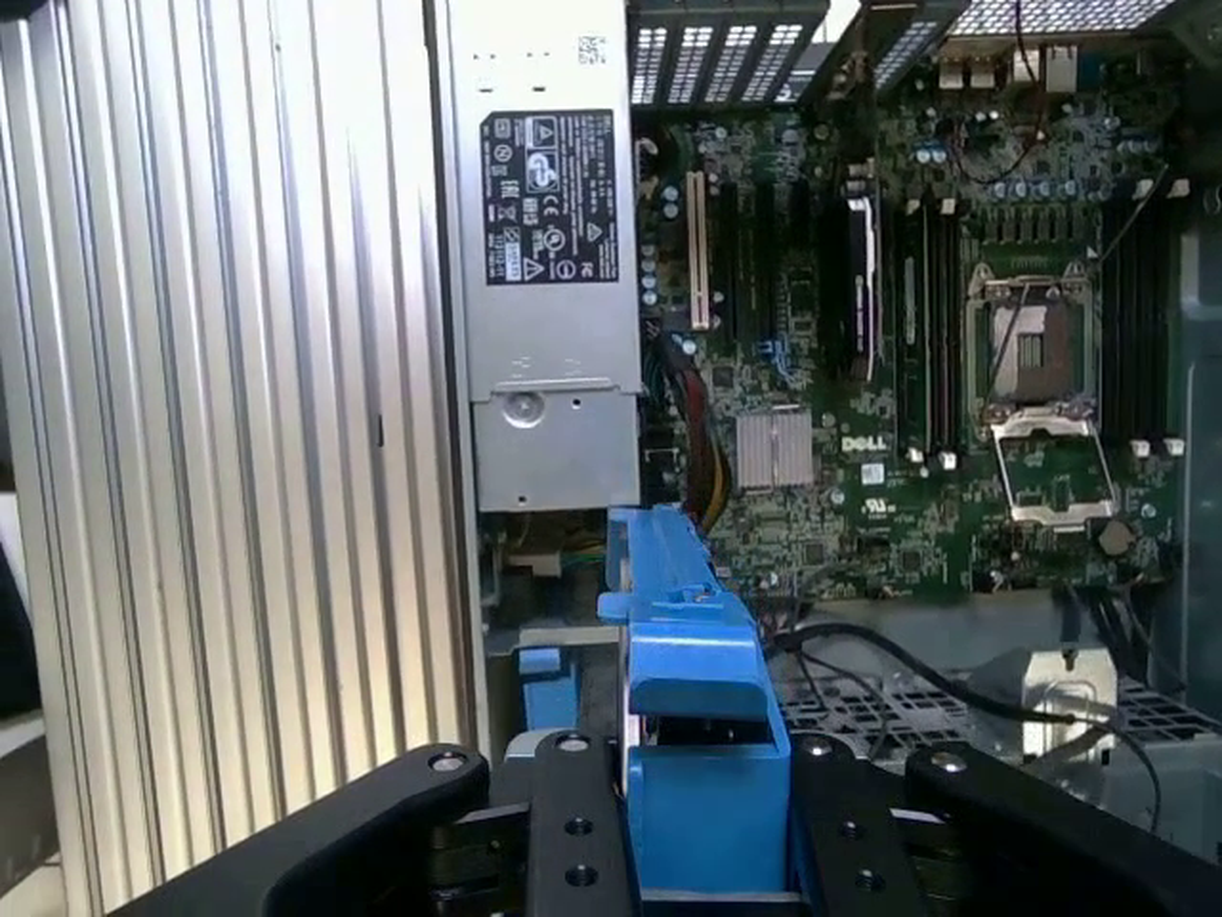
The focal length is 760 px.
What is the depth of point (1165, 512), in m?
0.461
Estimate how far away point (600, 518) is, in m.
0.391
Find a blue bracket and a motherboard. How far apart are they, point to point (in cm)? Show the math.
Blue bracket: pixel (707, 803), depth ≈ 10.2 cm
Motherboard: pixel (909, 319), depth ≈ 43.7 cm
Gap across the image ≈ 20.8 cm
Depth gap = 43.7 − 10.2 = 33.5 cm
Straight-line distance = √(gap across the image² + depth gap²) = √(20.8² + 33.5²) = 39.4 cm
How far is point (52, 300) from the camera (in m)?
0.467
